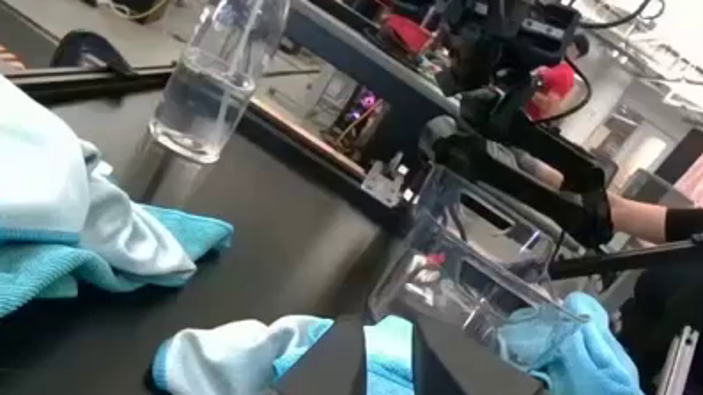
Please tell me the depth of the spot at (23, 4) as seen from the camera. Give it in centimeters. 329.4 cm
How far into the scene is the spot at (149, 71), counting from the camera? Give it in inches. 26.9 in
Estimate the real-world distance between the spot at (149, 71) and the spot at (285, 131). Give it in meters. 0.205 m
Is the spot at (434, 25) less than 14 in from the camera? no
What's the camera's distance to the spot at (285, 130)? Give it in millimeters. 813 mm
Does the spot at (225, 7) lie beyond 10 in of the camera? yes
